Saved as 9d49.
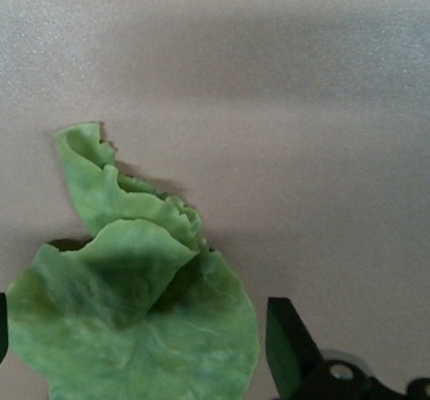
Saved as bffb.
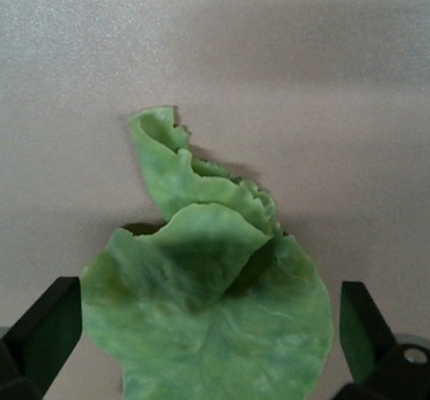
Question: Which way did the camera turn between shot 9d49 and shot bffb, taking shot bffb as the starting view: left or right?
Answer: right

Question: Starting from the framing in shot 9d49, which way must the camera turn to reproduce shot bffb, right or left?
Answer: left

